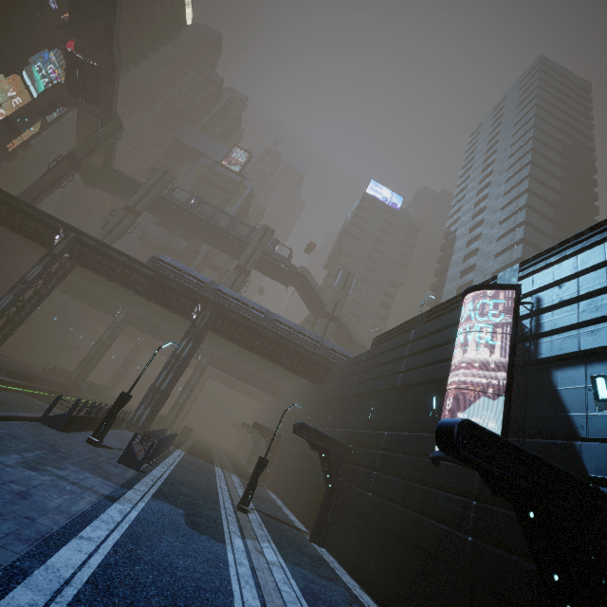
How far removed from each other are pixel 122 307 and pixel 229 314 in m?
27.9

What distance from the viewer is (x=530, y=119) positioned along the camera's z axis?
4828 centimetres

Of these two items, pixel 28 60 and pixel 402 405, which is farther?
pixel 28 60

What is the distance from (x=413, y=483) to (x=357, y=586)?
173 inches

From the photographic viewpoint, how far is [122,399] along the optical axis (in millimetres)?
14664

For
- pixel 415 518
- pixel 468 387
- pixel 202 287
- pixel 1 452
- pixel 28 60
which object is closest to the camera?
pixel 1 452

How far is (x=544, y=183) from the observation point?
41.1m

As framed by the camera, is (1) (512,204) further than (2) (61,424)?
Yes

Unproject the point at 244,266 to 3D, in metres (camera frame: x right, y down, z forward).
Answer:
(-8.17, -5.17, 41.84)

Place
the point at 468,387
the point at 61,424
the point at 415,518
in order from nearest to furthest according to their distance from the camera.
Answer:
the point at 415,518
the point at 468,387
the point at 61,424

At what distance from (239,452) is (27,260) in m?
45.7

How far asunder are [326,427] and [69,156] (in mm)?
40640

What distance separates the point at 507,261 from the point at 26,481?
43018 mm

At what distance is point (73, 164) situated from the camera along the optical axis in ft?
117

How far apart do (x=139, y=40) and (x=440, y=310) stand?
68672mm

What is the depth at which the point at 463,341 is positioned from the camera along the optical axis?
13.0 meters

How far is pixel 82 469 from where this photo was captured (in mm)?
10070

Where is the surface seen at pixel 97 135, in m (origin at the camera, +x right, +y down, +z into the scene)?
(-25.15, -20.52, 37.00)

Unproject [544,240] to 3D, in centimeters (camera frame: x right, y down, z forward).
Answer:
(2893, -756, 3638)

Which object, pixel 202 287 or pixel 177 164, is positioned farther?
pixel 177 164

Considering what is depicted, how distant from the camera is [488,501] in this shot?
28.5 ft

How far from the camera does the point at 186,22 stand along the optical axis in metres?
60.4

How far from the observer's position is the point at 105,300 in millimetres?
44125
